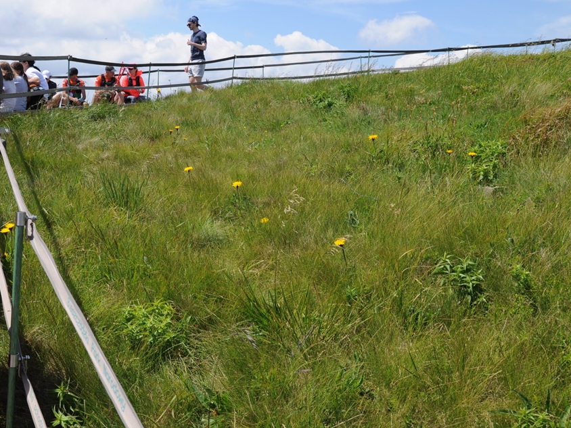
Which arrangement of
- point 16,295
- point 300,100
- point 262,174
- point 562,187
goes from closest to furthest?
point 16,295, point 562,187, point 262,174, point 300,100

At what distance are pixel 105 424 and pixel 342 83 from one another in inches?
324

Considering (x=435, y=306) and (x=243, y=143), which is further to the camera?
(x=243, y=143)

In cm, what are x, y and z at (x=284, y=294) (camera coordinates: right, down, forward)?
(-1, 43, 283)

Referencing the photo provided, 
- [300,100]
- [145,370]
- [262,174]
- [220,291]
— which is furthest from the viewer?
[300,100]

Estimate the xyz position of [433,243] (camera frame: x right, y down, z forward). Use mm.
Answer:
(943, 186, 3421)

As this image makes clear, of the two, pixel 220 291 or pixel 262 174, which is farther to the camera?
pixel 262 174

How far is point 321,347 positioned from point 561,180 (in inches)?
103

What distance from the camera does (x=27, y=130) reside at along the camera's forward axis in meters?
7.00

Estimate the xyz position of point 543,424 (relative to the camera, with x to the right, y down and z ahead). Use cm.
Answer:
(98, 80, 204)

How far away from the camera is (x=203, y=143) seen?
21.9ft

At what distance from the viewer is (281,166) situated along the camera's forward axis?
545 cm

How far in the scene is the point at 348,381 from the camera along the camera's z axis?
2.34 meters

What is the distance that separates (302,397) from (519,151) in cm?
381

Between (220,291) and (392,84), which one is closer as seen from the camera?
(220,291)

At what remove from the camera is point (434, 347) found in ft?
8.26

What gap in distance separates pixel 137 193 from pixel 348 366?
2.58 m

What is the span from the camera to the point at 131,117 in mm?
8798

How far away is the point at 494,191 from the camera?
446 cm

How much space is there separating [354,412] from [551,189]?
106 inches

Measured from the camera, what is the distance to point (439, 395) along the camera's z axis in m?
2.25

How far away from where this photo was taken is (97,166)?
5.61 meters

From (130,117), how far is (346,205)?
5645 millimetres
